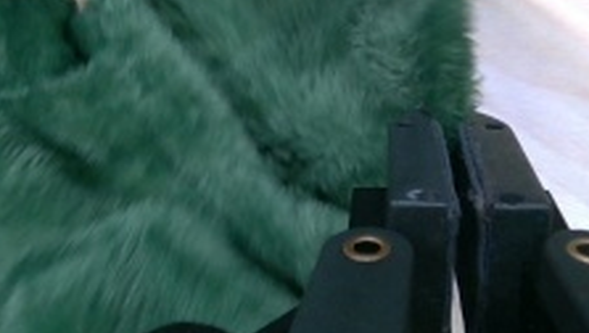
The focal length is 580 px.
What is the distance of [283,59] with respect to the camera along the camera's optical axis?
0.548 ft

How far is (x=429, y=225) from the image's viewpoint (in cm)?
7.4

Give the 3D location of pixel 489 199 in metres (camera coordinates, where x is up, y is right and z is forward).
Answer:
(-0.004, 0.026, 0.073)

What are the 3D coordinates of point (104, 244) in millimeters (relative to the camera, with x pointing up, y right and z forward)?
(-20, -49, 162)

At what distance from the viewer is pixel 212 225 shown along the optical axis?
0.528 feet

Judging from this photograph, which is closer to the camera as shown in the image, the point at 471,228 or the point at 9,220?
the point at 471,228

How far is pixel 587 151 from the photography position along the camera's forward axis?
169 mm

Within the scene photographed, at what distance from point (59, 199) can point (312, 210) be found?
75 millimetres

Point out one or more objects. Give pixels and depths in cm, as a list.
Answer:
- garment [228, 99]: 17.2 cm

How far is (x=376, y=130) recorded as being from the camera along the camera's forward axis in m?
0.143

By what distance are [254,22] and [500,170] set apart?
0.110 meters

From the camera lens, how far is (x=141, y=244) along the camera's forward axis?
0.159 m

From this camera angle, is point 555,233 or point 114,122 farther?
point 114,122

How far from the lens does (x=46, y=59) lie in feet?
0.638

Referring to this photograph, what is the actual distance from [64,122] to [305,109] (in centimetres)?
7.4

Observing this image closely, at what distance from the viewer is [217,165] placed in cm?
16.4

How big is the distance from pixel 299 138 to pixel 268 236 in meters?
0.027

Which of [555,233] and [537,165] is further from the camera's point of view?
[537,165]
